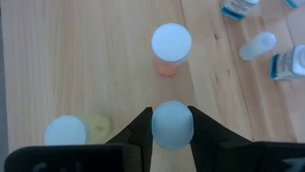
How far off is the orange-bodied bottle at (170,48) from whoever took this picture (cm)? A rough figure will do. It's about 10 cm away.
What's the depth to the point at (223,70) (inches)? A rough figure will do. 12 in, roughly.
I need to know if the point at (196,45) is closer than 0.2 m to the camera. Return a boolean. False
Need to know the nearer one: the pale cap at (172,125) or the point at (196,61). The pale cap at (172,125) is closer to the camera.
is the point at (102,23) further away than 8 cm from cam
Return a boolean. True
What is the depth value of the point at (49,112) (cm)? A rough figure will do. Roughly 16 cm from the viewpoint.
